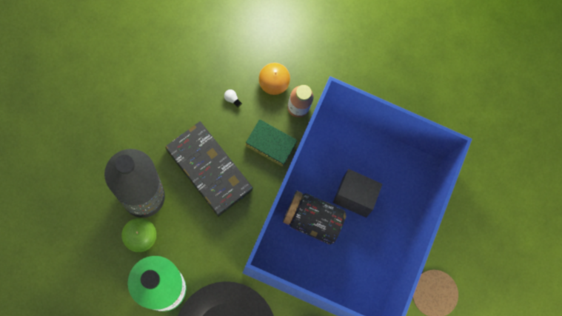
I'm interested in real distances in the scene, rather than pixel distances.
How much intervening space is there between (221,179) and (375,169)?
1.083ft

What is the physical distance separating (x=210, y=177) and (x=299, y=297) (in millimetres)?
300

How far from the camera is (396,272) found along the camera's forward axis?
1.481 meters

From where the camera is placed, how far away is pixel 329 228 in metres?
1.415

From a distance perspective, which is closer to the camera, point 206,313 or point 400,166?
point 206,313

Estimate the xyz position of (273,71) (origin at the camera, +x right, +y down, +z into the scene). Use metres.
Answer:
(-0.015, -0.181, 1.496)

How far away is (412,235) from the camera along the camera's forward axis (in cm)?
150.2

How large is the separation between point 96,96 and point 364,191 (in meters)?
0.597

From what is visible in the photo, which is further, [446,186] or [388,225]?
[388,225]

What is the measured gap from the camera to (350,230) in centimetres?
149.3

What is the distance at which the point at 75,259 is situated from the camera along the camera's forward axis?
143.4 cm

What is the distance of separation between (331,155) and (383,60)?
25.3 cm

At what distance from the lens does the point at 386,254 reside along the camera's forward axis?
4.882 feet

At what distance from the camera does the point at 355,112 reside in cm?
149.5

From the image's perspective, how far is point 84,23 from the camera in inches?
60.95

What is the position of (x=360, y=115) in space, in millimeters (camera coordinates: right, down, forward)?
(166, -90, 1498)
